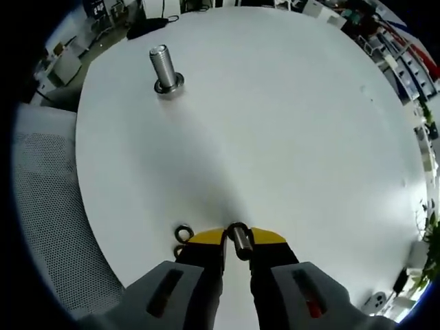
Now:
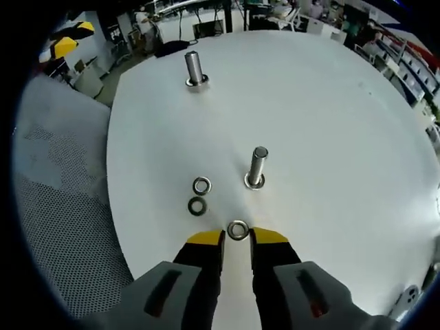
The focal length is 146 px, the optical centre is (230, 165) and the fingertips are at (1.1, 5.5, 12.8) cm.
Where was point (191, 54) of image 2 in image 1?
[159, 52]
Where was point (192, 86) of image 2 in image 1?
[163, 93]
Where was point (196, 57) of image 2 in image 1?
[166, 55]
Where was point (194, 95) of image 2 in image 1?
[167, 102]
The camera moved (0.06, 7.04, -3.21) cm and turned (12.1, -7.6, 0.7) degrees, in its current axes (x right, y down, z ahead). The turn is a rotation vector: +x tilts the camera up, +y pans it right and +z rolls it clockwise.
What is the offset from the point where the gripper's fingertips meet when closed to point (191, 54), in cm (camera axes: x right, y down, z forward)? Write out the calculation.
In image 1: (159, 52)
Lens distortion: too large to triangulate
Depth by eye ≈ 15.1 cm
Right of the camera ≈ -5.3 cm
Down from the camera ≈ -15.1 cm
From the fingertips = (right, down, depth) - fingertips = (-5.3, -15.1, 15.1) - (1.1, 5.5, 12.8) = (-6.4, -20.6, 2.3) cm
Would closing now pinch that exact spot? no
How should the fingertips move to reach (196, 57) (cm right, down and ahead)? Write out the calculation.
In image 1: (166, 55)
Lens distortion: too large to triangulate
Depth by eye ≈ 15.7 cm
Right of the camera ≈ -4.7 cm
Down from the camera ≈ -15.0 cm
From the fingertips = (right, down, depth) - fingertips = (-4.7, -15.0, 15.7) - (1.1, 5.5, 12.8) = (-5.8, -20.5, 2.9) cm
Would closing now pinch that exact spot? no
